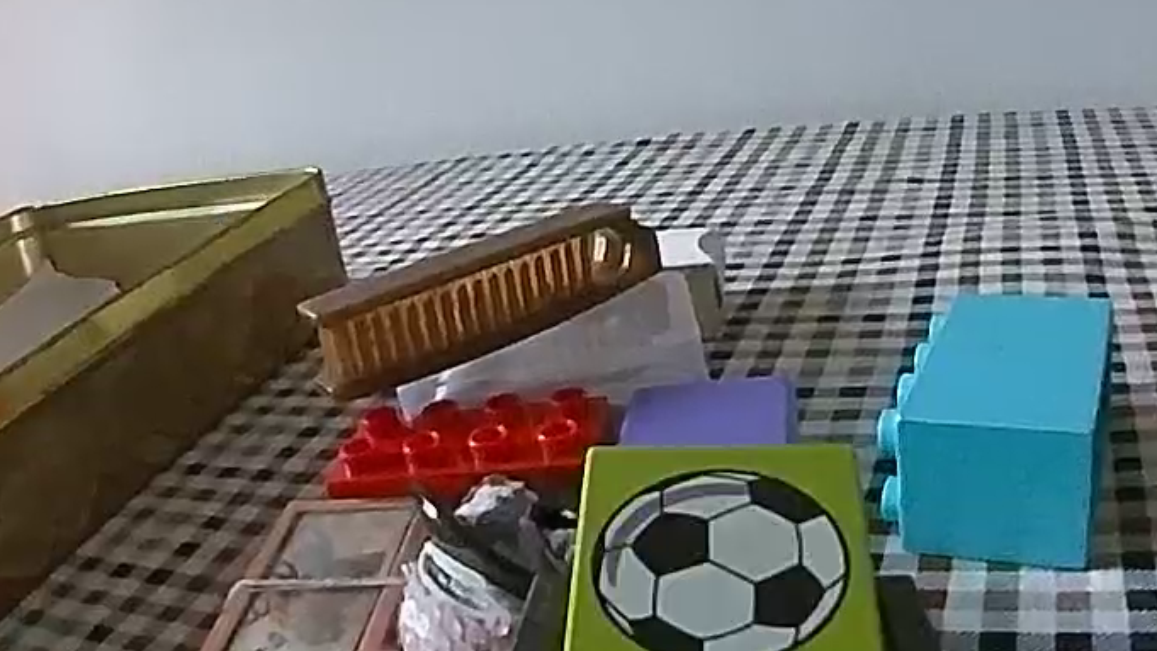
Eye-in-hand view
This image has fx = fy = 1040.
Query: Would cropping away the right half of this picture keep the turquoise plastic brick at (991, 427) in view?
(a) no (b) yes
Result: (a)
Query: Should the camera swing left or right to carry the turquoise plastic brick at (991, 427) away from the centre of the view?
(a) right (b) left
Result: (b)
